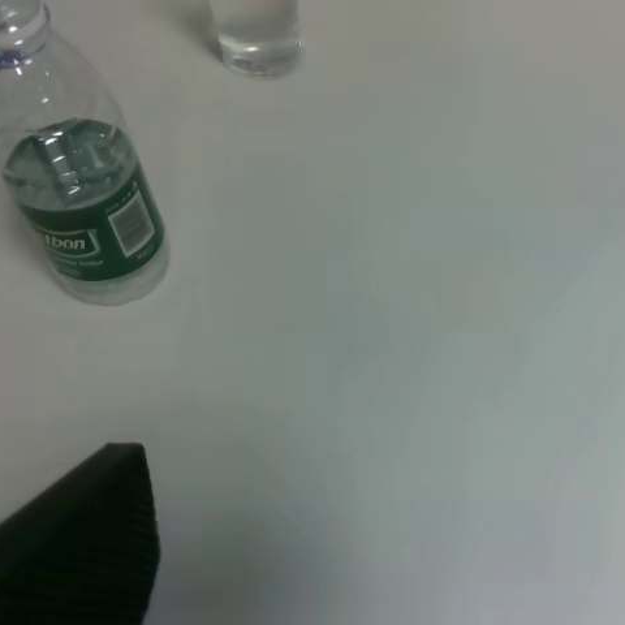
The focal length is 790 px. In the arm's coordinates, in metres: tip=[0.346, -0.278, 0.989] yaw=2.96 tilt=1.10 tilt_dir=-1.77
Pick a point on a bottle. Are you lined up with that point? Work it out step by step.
Bottle: at (67, 159)
Going straight down, the gripper lands: below the image
Gap right in the image ≈ -0.134 m
Gap up in the image ≈ 0.211 m
Image right, in the arm's axes = (cos(yaw), sin(yaw)) = (cos(2.96), sin(2.96)) = (-0.984, 0.181)
Image up, in the arm's axes = (-sin(yaw), cos(yaw)) = (-0.181, -0.984)
Move = gap right × image right + gap up × image up = -0.134 × (-0.984, 0.181) + 0.211 × (-0.181, -0.984) = (0.094, -0.232) m
New position = tip + move = (0.346, -0.278) + (0.094, -0.232) = (0.440, -0.510) m
Distance to move = √(0.094² + (-0.232)²) = 0.250 m
Lined up (within 0.02 m)? 0.250 ≥ 0.02, so no
